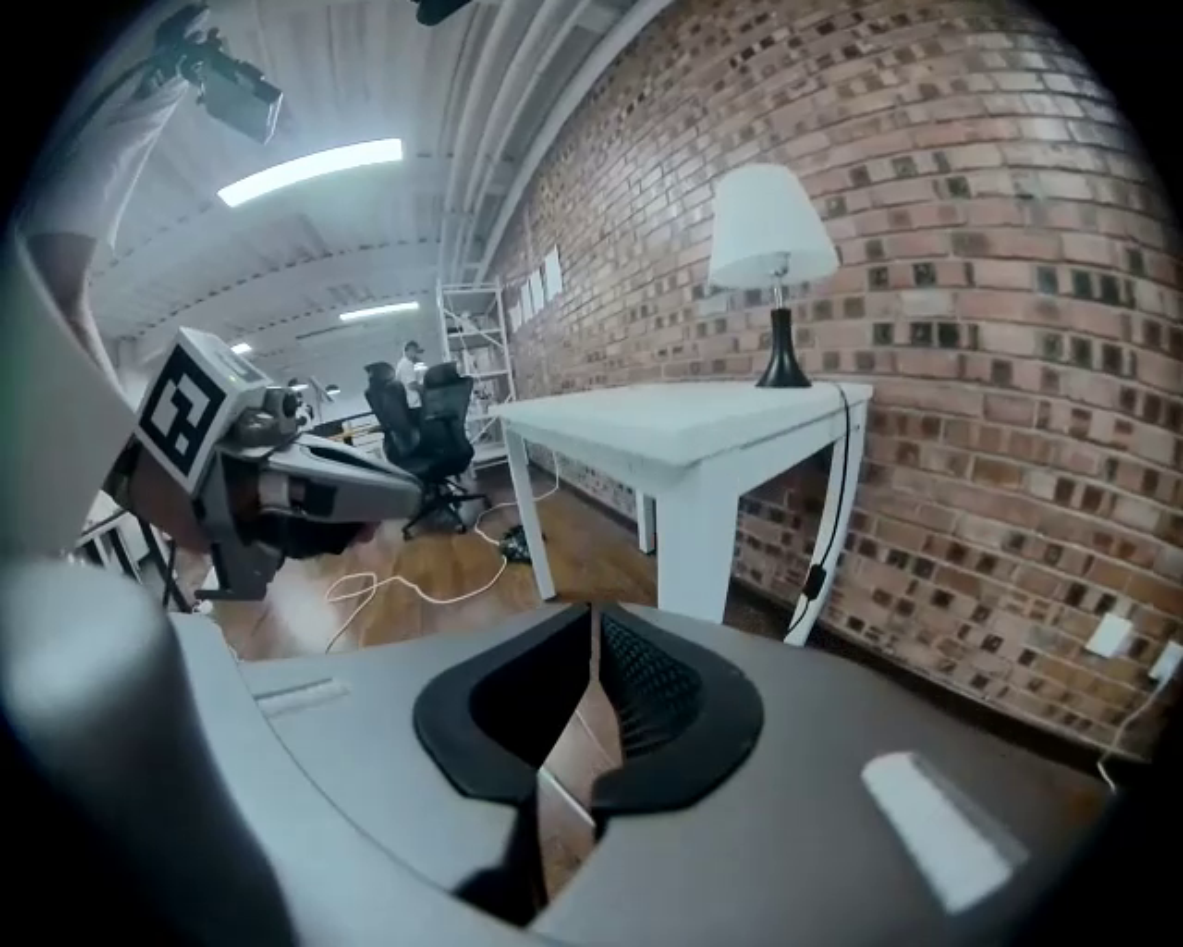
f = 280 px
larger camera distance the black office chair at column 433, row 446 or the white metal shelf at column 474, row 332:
the white metal shelf
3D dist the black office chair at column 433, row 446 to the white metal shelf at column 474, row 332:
55.6 in
